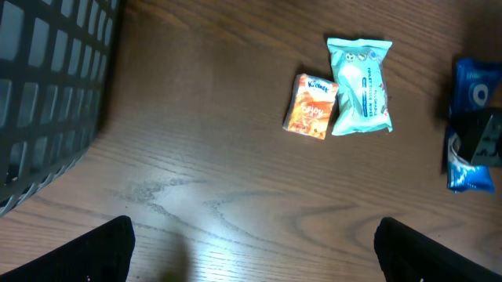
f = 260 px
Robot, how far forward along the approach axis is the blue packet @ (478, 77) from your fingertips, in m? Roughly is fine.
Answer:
Around 0.29 m to go.
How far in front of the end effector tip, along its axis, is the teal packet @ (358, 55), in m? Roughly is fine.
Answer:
Roughly 0.25 m ahead of the tips.
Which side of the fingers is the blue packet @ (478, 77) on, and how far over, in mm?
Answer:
Maybe 317 mm to the right.
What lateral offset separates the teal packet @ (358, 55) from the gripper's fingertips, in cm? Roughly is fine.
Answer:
It's 13 cm to the right.
